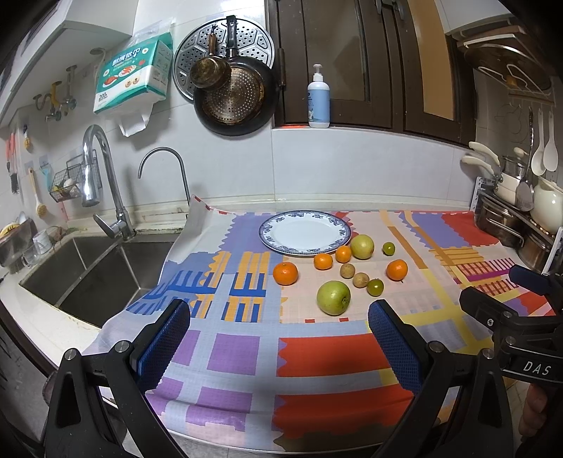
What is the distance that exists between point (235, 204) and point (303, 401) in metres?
0.54

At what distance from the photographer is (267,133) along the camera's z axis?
0.53 m

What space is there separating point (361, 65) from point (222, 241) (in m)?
0.67

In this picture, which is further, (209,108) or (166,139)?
(166,139)

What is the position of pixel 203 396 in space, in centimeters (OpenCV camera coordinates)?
(-8.7, 18.2, 19.0)

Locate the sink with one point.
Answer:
(88, 275)

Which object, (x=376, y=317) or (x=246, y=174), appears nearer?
(x=376, y=317)

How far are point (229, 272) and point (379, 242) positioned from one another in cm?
34.1

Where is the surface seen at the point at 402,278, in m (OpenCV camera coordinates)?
(0.222, 0.071, 0.340)

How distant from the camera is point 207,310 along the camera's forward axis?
31.7 cm

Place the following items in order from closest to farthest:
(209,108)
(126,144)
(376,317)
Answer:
(376,317) < (209,108) < (126,144)

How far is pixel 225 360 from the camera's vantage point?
239 mm

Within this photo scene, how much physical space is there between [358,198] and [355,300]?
1.206 ft

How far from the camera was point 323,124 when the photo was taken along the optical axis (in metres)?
0.52

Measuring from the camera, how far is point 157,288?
0.39 m

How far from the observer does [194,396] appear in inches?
7.41

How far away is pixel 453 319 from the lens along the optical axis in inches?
9.78

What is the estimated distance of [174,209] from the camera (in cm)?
64.0
